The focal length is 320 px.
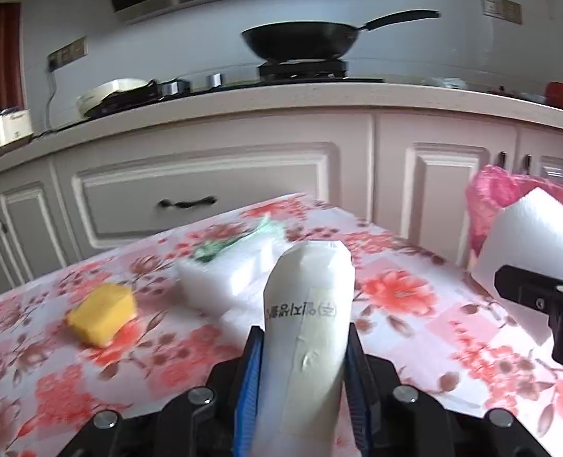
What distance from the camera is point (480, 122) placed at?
1.576ft

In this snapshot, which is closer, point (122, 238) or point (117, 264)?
point (117, 264)

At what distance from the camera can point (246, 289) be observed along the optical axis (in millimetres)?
268

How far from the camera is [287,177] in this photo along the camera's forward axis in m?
0.589

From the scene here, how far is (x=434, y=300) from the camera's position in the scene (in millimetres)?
281

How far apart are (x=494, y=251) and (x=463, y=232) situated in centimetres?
50.6

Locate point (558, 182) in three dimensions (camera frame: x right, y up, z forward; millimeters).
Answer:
(586, 115, 494)

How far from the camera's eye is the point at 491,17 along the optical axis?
0.783m

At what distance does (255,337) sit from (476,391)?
18.5cm

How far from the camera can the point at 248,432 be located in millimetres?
74

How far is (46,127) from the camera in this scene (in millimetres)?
1169

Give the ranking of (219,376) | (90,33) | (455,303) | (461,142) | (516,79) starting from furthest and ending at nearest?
1. (90,33)
2. (516,79)
3. (461,142)
4. (455,303)
5. (219,376)

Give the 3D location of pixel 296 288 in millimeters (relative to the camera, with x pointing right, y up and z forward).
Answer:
(5, -21, 110)

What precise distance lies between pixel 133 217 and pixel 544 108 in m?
0.879

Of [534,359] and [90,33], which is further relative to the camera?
[90,33]

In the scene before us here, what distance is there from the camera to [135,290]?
34.2cm

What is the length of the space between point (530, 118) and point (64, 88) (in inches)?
63.85
